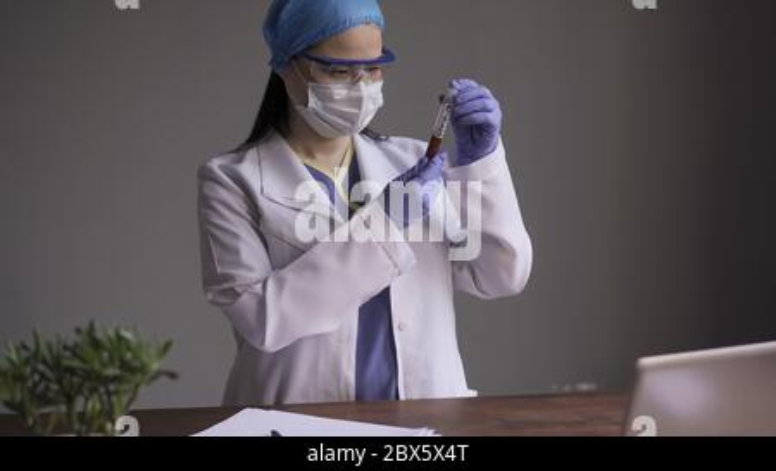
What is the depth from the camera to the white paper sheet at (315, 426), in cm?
196.0
